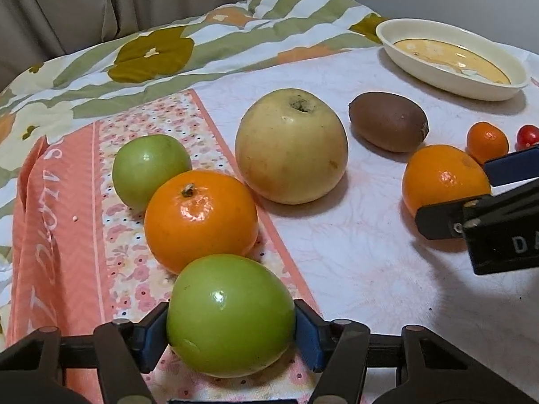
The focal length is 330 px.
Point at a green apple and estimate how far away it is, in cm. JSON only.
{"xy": [231, 318], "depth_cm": 12.1}
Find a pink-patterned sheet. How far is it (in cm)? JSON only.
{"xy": [85, 268], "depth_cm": 20.4}
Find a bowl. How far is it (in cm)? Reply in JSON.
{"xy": [468, 67], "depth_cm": 29.4}
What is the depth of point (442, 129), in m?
0.24
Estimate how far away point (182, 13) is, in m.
1.12
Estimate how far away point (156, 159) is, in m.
0.19
